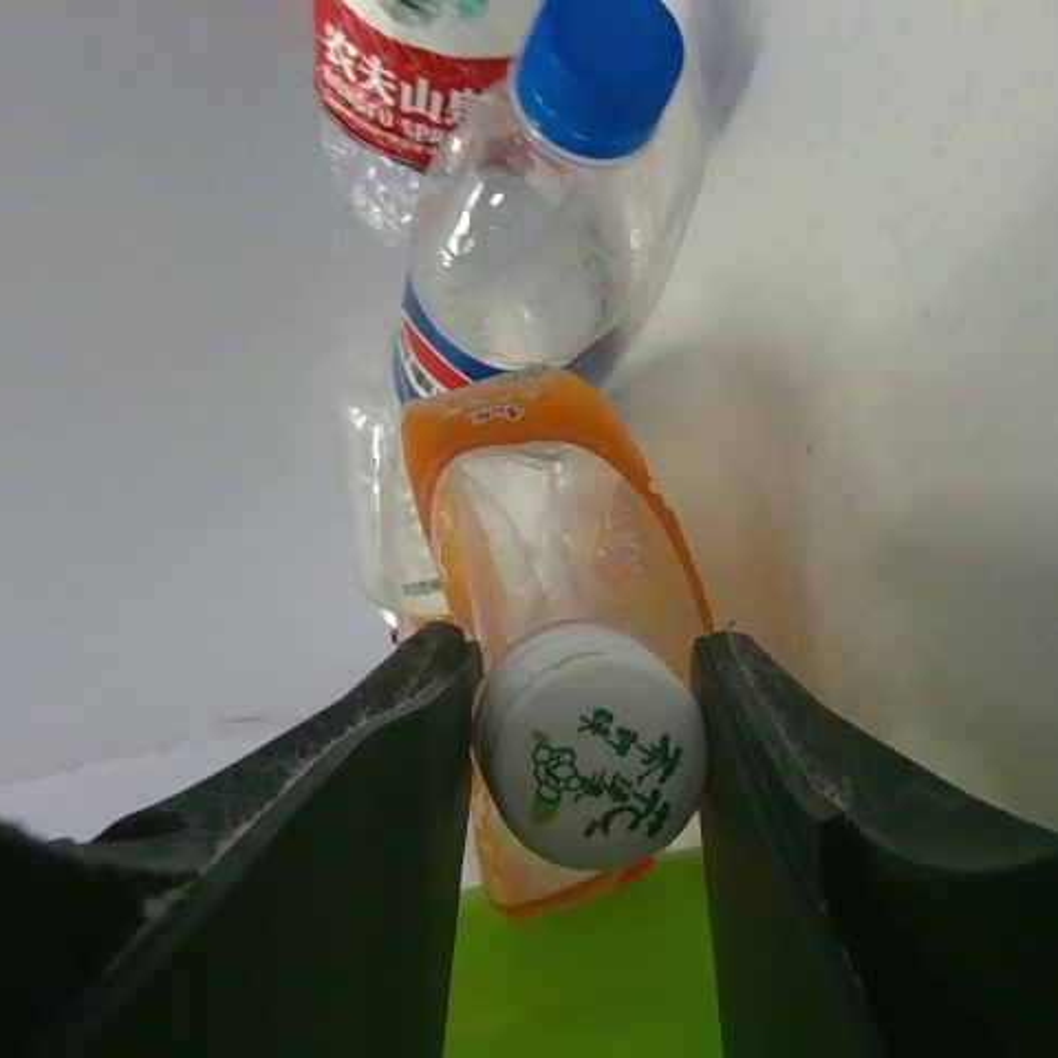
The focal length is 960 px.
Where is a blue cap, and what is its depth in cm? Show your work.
Location: (602, 54)
Endpoints: (516, 80), (677, 80)
Size in pixels = 677 − 516 = 161 px
Actual size ≈ 3.2 cm
Distance from the camera = focal length × actual size / size in pixels = 960 × 3.2 / 161 = 19.1 cm
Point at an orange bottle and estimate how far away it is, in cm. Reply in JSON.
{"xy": [552, 527], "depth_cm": 17.8}
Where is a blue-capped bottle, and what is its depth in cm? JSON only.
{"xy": [563, 181], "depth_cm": 22.2}
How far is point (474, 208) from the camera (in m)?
0.23
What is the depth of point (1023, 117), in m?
0.12
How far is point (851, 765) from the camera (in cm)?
8.9
